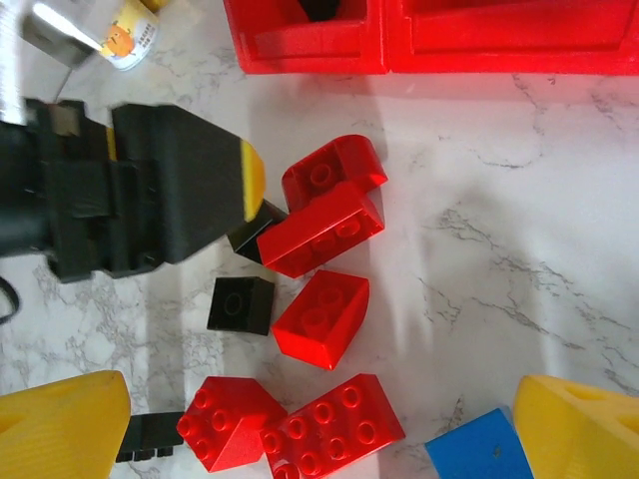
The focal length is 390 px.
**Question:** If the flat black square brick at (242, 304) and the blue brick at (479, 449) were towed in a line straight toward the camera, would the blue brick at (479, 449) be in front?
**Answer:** yes

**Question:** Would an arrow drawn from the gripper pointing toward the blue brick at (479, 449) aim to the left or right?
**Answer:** right

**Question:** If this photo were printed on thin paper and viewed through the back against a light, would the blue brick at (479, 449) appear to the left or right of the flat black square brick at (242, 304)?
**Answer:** left

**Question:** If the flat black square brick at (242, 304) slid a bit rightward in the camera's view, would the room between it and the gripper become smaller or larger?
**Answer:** smaller

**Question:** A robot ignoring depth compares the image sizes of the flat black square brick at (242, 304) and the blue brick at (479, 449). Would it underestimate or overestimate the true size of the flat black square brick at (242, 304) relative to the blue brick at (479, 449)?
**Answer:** underestimate

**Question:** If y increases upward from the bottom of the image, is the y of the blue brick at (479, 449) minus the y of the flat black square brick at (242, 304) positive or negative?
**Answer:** negative

